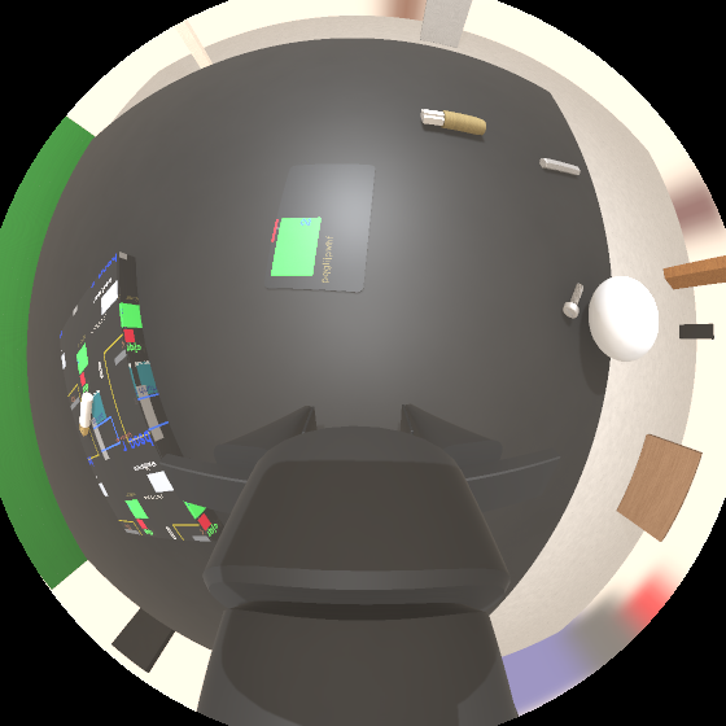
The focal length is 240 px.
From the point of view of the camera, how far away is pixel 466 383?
0.12m

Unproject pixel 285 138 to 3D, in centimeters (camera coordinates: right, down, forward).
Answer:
(-5.5, -16.0, 11.1)

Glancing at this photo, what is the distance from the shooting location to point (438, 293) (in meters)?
0.12

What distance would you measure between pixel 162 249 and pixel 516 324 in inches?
9.50

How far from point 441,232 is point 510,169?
9.3 cm

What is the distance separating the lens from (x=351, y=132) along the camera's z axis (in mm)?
111

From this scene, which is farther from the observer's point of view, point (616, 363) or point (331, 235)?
point (616, 363)

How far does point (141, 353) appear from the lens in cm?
11.7

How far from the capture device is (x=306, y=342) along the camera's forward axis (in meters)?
0.12

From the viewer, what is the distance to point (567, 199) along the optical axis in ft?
0.36

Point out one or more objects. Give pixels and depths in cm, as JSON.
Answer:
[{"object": "plug", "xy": [454, 121], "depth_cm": 9.8}, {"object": "book", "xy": [126, 410], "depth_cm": 10.5}, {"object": "card", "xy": [322, 228], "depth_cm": 11.6}, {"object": "ball", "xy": [619, 318], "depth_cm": 7.9}, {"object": "bolt", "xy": [571, 307], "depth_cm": 10.8}]

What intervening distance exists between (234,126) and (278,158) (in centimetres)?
8.0

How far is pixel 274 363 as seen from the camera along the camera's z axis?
0.12 meters

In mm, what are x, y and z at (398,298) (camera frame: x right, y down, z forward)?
(18, -33, 119)

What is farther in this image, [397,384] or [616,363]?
[616,363]

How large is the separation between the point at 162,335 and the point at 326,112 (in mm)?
202

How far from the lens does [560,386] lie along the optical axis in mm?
121
